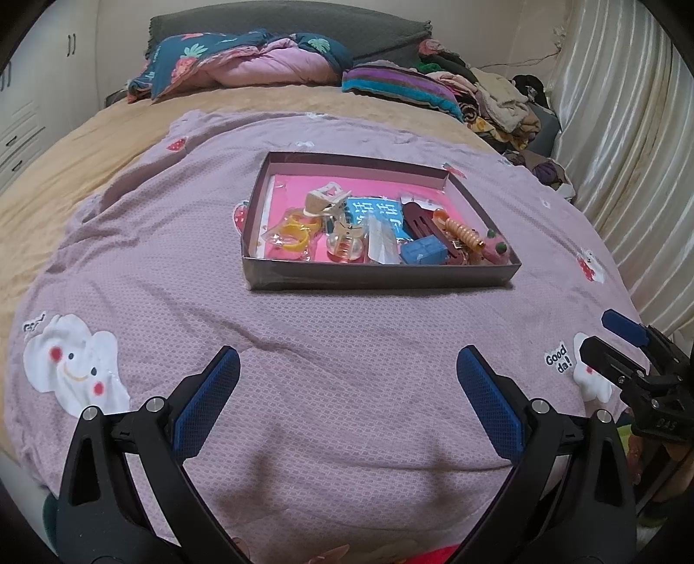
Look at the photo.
**Question:** How much more distant from the viewpoint is pixel column 177, row 108 than pixel column 256, row 370? In m, please. No need to be exact. Number only.
**Answer:** 0.51

**Question:** Distance of pixel column 428, row 244 from the lens? In m, please. No need to be exact. Number only.
**Answer:** 0.26

**Question:** how far away is pixel column 391, row 377 from the camera in this shot
In m, please. No need to be exact. Number only.
**Answer:** 0.20

**Question:** What's the range from the camera to pixel column 400, row 88? In m, please. No need to be exact. Number only.
**Answer:** 0.98

**Question:** Please report the distance between the lens and pixel column 386, row 177. In m, please. No need to be exact. Number only.
**Answer:** 0.41

**Question:** What's the distance between pixel column 338, row 226 and pixel column 391, row 377? In m, please. No need to be exact. Number only.
**Answer:** 0.15

**Question:** What is the distance between the camera and pixel column 338, row 226? In m, please. No need to be exact. Number only.
**Answer:** 0.27

